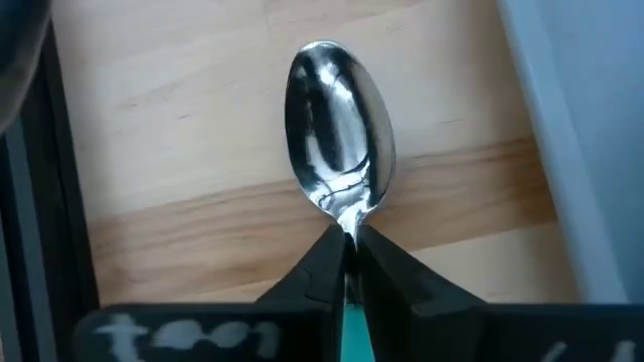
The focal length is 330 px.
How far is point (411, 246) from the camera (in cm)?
11.9
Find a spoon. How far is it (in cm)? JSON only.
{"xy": [338, 126], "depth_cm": 10.8}
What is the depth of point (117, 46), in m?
0.135
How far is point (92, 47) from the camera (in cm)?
13.6
